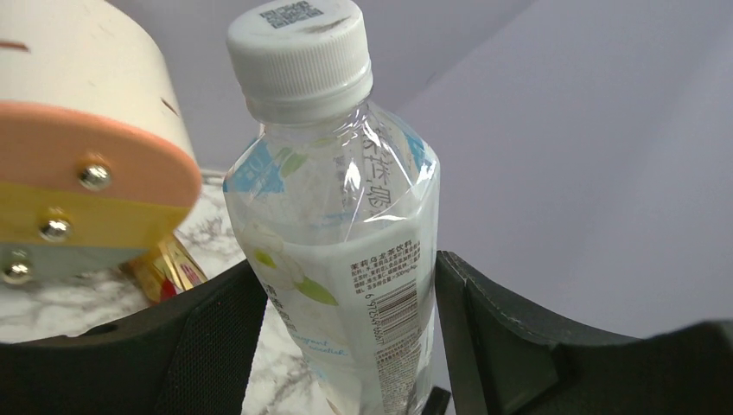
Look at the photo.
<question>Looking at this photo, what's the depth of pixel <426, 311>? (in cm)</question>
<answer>12.8 cm.</answer>
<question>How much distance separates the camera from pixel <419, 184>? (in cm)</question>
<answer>9.3 cm.</answer>
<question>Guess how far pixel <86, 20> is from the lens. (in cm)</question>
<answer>30.8 cm.</answer>
